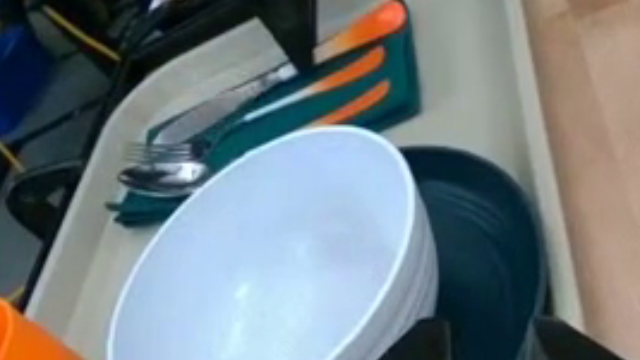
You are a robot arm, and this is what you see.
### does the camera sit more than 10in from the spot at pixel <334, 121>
yes

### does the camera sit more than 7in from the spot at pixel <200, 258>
yes

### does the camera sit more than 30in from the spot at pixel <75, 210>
no

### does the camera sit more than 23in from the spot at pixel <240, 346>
no

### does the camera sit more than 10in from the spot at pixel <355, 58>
yes

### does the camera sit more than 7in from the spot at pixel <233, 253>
yes

